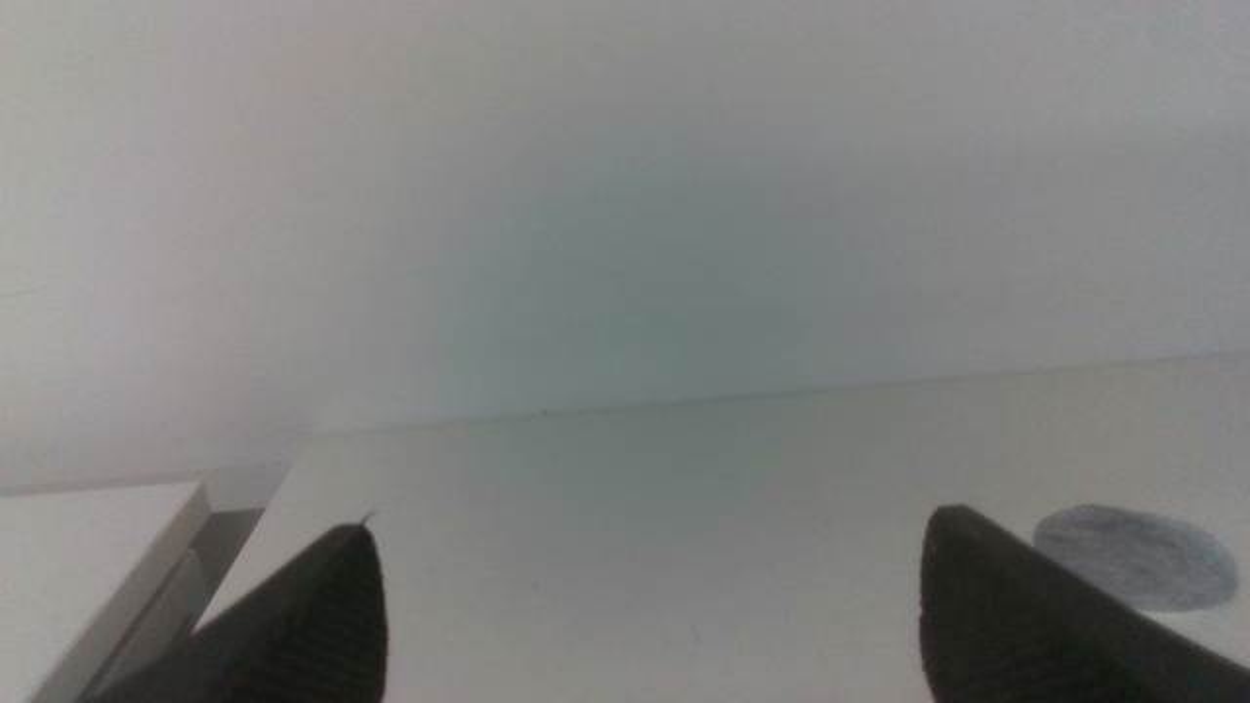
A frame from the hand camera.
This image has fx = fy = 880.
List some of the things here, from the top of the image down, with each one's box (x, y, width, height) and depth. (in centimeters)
- white drawer cabinet: [205, 357, 1045, 346], 48.6 cm
- white drawer cabinet: [0, 482, 209, 221], 51.4 cm
- gray stone: [1033, 504, 205, 109], 43.9 cm

